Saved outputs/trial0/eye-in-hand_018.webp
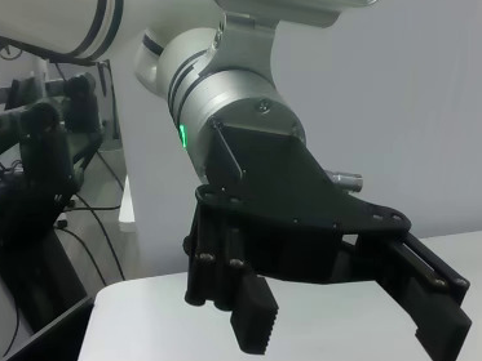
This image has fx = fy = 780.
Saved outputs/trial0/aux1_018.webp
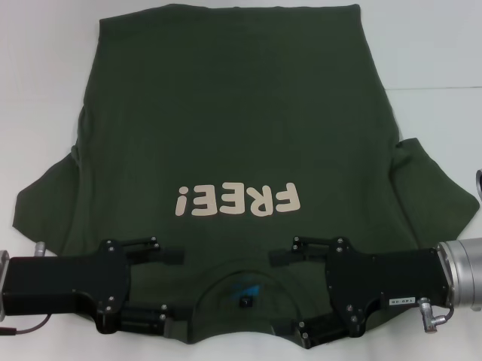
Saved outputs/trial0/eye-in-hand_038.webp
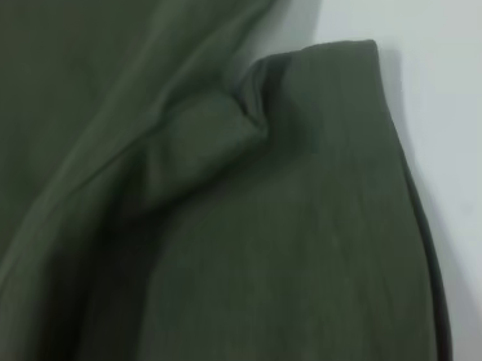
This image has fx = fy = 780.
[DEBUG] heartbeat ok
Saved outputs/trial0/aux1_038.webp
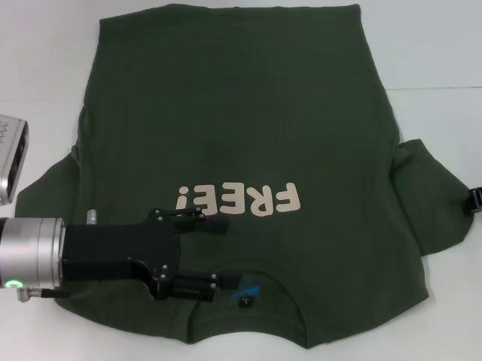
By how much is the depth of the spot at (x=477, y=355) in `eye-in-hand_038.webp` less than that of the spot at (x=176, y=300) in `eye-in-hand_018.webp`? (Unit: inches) 20.2 inches
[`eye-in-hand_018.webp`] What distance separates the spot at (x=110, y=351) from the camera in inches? 25.0 inches
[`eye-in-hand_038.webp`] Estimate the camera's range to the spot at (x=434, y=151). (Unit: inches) 9.3 inches
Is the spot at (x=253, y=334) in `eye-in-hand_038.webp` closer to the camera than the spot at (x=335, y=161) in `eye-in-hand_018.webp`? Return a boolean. true
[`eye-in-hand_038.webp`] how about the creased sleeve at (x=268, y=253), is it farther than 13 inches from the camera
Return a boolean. false
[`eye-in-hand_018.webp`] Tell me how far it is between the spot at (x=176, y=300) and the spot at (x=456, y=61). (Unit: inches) 13.9 inches
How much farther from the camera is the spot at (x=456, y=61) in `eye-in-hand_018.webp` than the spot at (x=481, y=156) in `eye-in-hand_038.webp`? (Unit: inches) 20.7 inches
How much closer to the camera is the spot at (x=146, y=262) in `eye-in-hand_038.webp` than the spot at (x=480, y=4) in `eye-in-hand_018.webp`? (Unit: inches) 20.2 inches
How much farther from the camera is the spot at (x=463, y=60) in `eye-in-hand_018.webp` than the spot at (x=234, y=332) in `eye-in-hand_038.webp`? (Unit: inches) 21.3 inches
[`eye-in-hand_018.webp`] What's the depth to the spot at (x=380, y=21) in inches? 29.2 inches
